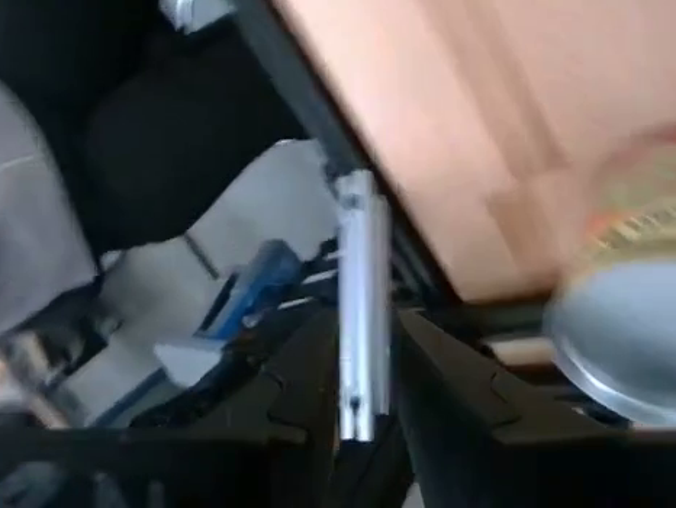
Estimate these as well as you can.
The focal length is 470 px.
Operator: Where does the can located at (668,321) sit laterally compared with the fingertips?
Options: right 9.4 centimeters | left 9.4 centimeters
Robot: right 9.4 centimeters
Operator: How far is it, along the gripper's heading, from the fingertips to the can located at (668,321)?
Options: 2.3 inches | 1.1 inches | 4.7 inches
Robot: 1.1 inches
